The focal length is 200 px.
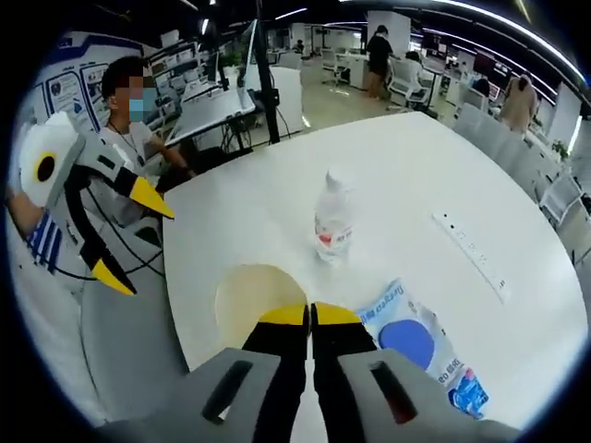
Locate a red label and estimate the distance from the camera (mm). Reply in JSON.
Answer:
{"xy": [326, 236], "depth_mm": 264}

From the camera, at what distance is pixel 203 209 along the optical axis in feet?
1.397

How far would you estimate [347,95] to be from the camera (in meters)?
3.181

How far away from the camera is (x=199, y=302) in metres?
0.286

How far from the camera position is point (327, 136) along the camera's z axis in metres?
0.606

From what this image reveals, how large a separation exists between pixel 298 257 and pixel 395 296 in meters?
0.180

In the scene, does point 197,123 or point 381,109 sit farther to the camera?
point 381,109

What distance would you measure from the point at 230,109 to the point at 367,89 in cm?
389.5

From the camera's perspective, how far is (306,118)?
2473mm

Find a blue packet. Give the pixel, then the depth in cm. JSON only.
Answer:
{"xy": [416, 346], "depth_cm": 21.1}

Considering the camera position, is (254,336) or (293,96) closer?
(254,336)

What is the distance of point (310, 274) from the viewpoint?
0.319 m

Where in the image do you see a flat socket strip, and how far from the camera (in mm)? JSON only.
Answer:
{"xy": [469, 252], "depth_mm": 310}

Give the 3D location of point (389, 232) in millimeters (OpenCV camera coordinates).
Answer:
(165, 35, 363)

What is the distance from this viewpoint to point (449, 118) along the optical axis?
258.7 centimetres

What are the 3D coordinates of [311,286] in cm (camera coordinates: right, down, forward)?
(0.9, 11.8, 30.5)

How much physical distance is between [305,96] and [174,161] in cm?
310.3

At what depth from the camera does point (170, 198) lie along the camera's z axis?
462 millimetres

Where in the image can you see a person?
[128,120]

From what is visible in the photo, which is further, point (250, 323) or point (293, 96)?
point (293, 96)

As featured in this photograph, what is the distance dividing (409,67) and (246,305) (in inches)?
122.42
